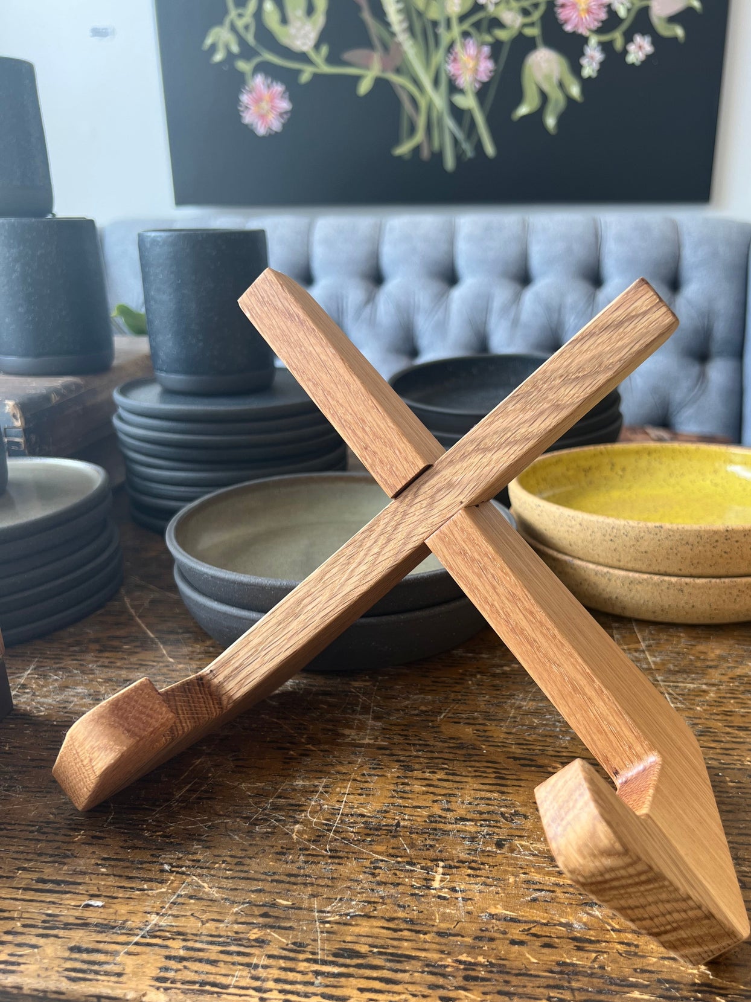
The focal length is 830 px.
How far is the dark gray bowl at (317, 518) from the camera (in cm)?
62.1
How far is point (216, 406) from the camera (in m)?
0.73
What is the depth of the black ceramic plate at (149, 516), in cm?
77.1
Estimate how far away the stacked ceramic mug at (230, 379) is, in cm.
72.4
